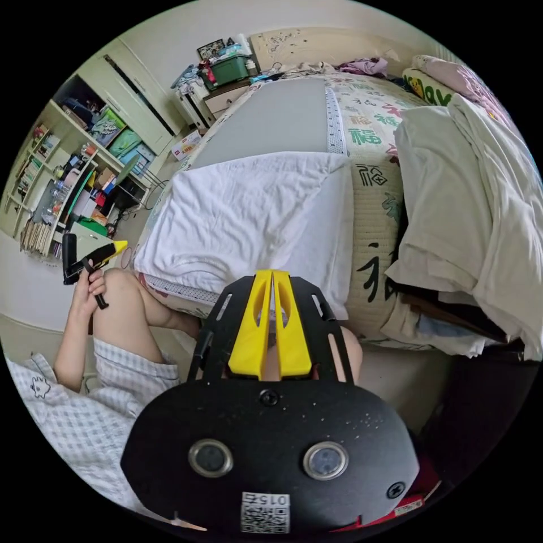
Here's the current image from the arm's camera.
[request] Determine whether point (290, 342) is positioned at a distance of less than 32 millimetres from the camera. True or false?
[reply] false
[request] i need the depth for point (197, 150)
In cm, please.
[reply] The depth is 56.4 centimetres.
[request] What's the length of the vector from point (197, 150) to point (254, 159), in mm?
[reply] Approximately 459 millimetres.
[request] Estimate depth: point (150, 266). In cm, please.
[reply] Around 36.7 centimetres.
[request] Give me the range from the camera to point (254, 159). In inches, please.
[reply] Looks like 14.0 inches.
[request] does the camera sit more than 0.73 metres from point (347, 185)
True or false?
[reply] false
